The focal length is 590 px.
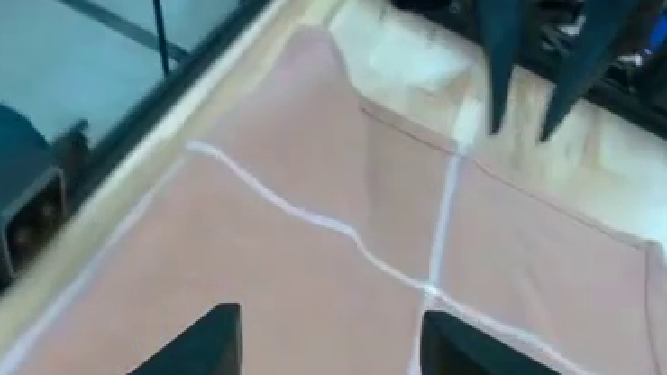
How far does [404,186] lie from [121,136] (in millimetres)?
193

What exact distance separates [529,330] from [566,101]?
5.73 inches

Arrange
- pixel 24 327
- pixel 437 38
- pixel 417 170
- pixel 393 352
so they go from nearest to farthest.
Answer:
pixel 24 327 → pixel 393 352 → pixel 417 170 → pixel 437 38

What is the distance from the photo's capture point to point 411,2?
14.47 inches

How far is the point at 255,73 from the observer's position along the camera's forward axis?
1.448 ft

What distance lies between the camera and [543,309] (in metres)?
0.388

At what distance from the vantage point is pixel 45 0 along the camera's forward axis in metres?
1.689

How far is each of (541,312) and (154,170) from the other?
261 millimetres

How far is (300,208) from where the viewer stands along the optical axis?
36.7cm

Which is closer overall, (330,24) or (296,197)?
(296,197)

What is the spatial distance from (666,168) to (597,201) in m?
0.121

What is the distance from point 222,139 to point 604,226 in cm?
30.3

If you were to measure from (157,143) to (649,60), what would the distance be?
46.4 centimetres

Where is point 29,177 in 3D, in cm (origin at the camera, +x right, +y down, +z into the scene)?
(-13.4, -0.5, 24.6)

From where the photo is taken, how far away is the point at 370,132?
443 millimetres

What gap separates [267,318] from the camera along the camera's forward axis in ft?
1.003

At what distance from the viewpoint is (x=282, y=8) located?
0.514 meters

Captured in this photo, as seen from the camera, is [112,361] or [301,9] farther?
[301,9]

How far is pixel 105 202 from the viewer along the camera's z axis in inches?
12.38

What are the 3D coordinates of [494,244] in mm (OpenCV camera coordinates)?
(109, 40, 412)

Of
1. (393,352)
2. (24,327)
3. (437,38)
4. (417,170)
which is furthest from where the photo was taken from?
(437,38)

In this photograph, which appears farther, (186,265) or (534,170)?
(534,170)

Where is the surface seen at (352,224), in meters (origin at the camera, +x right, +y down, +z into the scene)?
(0.011, 0.024, 0.375)
